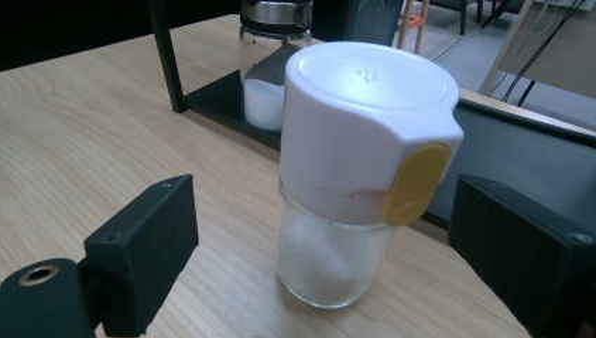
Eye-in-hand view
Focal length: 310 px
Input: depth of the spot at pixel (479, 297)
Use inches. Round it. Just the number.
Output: 7
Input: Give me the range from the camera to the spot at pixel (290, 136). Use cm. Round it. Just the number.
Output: 11
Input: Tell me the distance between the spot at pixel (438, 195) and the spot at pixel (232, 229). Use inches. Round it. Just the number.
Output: 6
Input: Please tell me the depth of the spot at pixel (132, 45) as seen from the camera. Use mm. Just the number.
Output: 430
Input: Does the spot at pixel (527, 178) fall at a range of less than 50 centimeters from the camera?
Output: Yes.
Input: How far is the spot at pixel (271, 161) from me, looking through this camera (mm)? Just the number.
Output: 264
